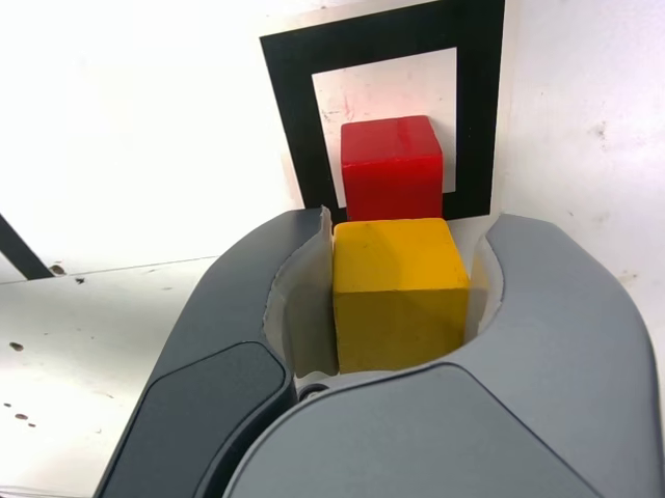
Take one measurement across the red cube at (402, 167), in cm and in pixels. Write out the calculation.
Physical size ≈ 3.9 cm
Opposite edges: (341, 170), (443, 166)
Size in the image = sqrt((443 - 341)^2 + (170 - 166)^2) = 102 px
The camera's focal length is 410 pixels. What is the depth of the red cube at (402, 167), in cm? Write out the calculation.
Distance = focal length * physical size / size in the image = 410 * 3.9 / 102 = 15.7 cm
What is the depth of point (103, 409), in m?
0.360
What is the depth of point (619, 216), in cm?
21.5
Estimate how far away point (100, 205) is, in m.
0.220
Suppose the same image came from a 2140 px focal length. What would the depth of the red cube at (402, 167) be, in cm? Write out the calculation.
Distance = focal length * physical size / size in the image = 2140 * 3.9 / 102 = 81.8 cm
